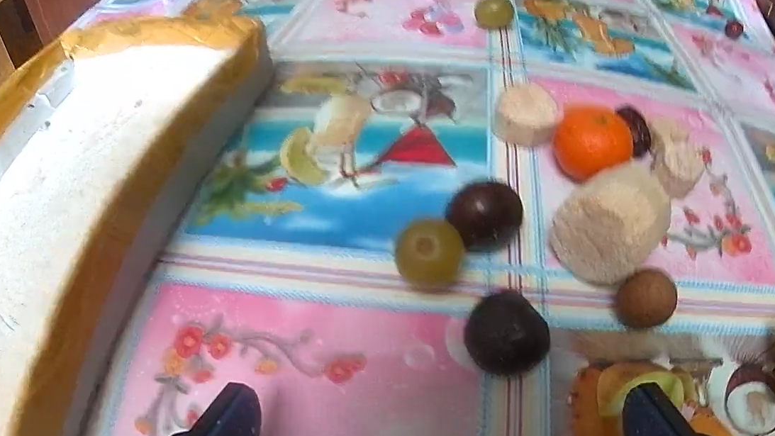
- Is the green fruit @ x=430, y=252 over 50 mm across?
- no
- Which side of the image should the brown fruit @ x=647, y=298 move toward to become horizontally centred?
- left
- Compared to the fruit-print cloth @ x=377, y=375, is the brown fruit @ x=647, y=298 down or up on screen?
- up
- Is the dark plum @ x=506, y=332 less wide than 60 mm?
- yes
- In this photo, which way must the fruit-print cloth @ x=377, y=375 travel vertically to reach the green fruit @ x=430, y=252: up or down?
- up
- Tell me: right or left, which way does the orange @ x=591, y=142 have to move to be centred across the width of the photo?
- left
- The orange @ x=591, y=142 stays where it is. Does the fruit-print cloth @ x=377, y=375 need to be moved left or right to reach it?
- right
